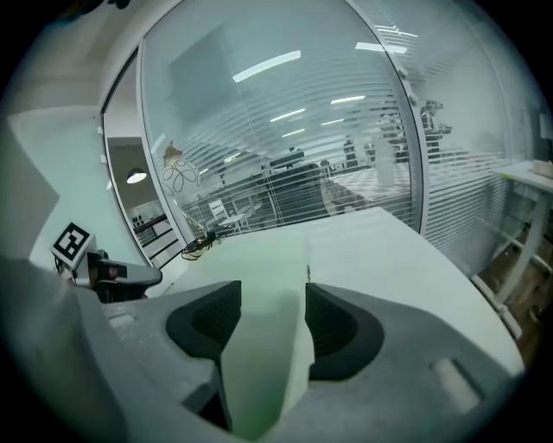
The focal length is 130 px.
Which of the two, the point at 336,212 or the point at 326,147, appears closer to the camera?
the point at 326,147

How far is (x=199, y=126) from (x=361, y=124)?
547 millimetres

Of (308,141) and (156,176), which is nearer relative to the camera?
(308,141)

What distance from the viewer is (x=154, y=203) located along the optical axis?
2502 millimetres

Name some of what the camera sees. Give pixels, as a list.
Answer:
- thick panel (269, 255)

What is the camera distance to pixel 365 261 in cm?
18.1

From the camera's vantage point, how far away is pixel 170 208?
0.538 m

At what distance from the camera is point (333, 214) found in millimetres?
417

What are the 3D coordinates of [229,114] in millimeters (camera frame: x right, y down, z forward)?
(-154, -350, 353)

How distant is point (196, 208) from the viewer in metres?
0.523

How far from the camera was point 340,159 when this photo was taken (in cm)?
34.9

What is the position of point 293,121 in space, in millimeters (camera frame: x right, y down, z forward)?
(52, -291, 333)

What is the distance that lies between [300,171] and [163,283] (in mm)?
552

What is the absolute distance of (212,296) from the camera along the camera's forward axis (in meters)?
0.066

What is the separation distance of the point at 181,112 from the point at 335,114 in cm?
56.7

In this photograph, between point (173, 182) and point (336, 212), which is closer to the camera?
point (173, 182)

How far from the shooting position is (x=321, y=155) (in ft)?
1.172

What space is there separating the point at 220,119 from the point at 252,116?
0.118m
